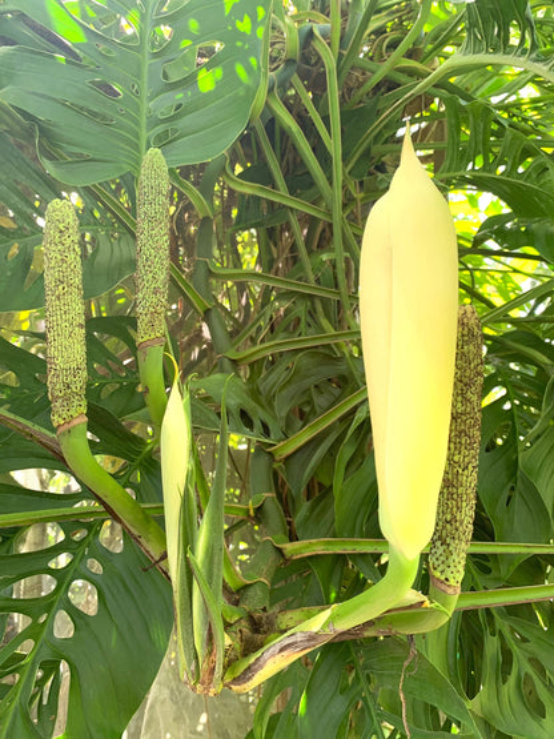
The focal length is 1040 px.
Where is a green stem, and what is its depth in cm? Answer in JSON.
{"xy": [337, 167], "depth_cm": 121.8}
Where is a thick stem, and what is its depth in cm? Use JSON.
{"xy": [325, 626], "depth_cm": 69.1}
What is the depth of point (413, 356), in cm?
60.5
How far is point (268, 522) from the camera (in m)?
1.085
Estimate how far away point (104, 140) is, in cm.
98.5
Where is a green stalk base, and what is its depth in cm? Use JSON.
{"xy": [111, 493], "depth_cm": 79.8}
